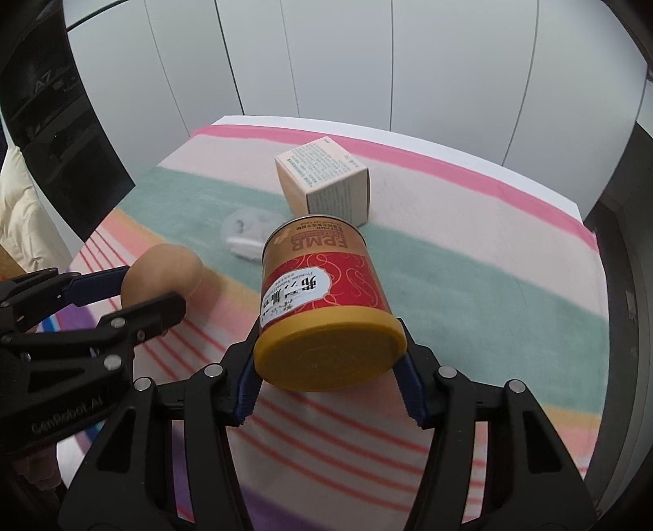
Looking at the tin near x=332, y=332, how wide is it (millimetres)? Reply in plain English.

The breadth of the tin near x=332, y=332 is about 45 mm.

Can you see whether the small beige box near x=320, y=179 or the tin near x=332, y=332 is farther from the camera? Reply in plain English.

Comparing how far the small beige box near x=320, y=179 and the tin near x=332, y=332 are from the camera, the farther is the small beige box.

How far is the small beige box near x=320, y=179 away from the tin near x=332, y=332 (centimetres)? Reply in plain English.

The real-world distance between the small beige box near x=320, y=179 and the tin near x=332, y=332 is approximately 9.0 cm.

